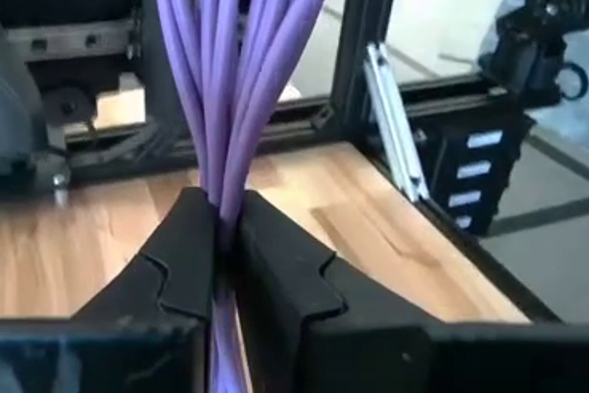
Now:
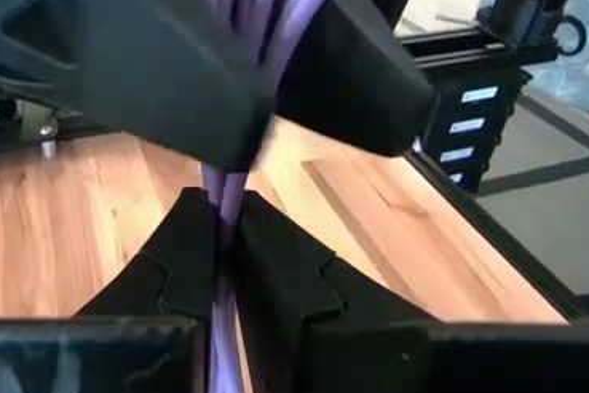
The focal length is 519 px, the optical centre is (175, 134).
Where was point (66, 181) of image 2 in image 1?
[78, 229]
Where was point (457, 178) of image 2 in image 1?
[466, 222]
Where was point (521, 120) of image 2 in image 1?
[529, 162]
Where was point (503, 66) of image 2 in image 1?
[506, 111]
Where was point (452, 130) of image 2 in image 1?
[459, 175]
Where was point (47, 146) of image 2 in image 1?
[59, 194]
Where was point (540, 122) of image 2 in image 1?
[549, 161]
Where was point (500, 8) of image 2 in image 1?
[500, 55]
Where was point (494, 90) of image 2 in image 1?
[499, 135]
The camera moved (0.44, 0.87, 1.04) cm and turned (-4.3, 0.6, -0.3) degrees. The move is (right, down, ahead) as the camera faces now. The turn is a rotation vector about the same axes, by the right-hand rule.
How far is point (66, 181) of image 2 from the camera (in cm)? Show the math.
Match in image 1: (78, 229)
Lens distortion: small
Corrected for the turn = (78, 229) rotated by (4.3, -0.6, 0.3) degrees = (73, 189)
Disparity in y = 189 - 181 = 8 px, too small to triangulate
Depth by eye: about 44.9 cm
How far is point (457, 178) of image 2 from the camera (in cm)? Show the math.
Match in image 1: (466, 222)
Lens distortion: small
Corrected for the turn = (466, 222) rotated by (4.3, -0.6, 0.3) degrees = (456, 183)
Disparity in y = 183 - 178 = 5 px, too small to triangulate
Depth by eye: about 67.4 cm
